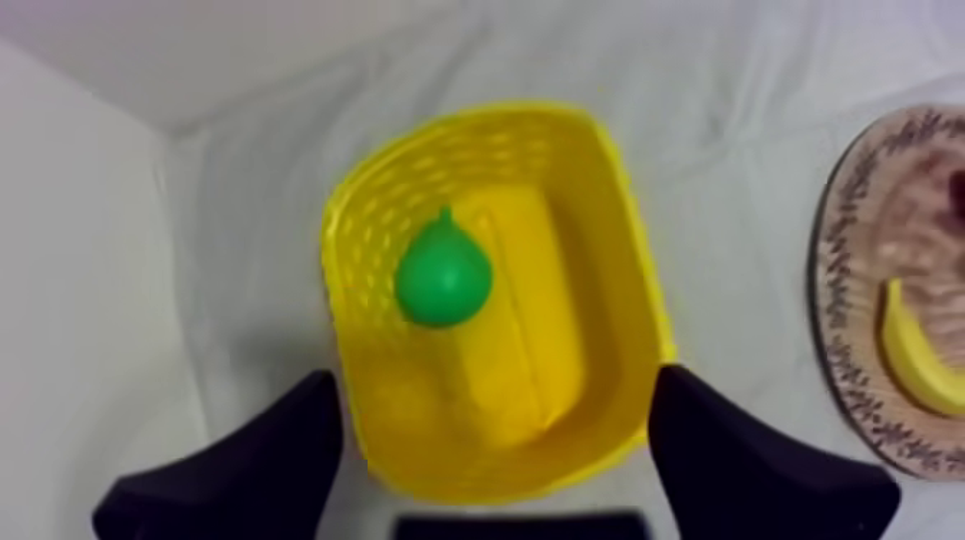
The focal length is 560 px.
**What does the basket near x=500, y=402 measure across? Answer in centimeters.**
19.3 cm

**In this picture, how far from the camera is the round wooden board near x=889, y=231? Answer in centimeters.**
36.8 cm

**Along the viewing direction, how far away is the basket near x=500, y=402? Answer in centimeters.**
41.6 cm

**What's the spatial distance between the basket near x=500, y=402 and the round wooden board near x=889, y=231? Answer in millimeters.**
353 mm

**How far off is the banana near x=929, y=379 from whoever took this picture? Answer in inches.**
12.3 in

